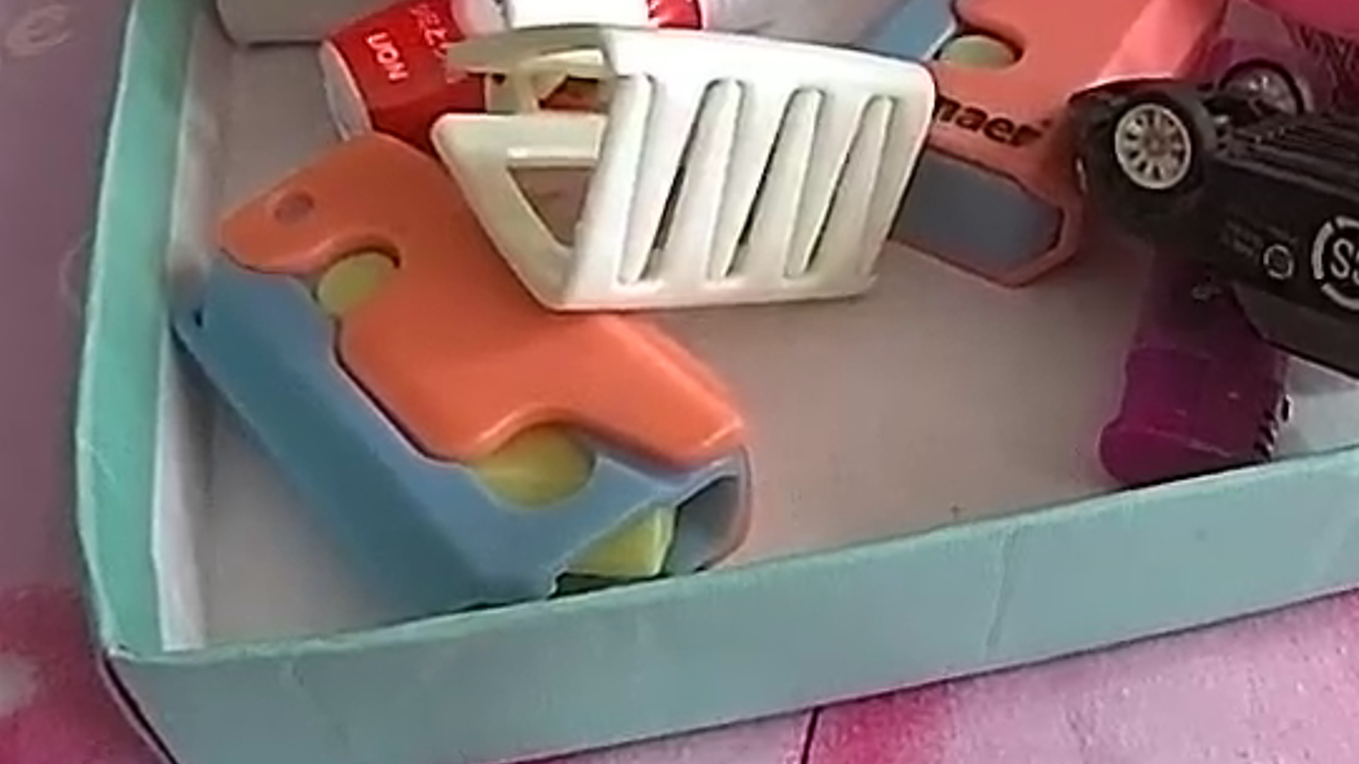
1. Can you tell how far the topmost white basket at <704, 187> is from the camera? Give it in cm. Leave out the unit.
16.7
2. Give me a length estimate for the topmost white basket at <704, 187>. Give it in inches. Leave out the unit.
2.2
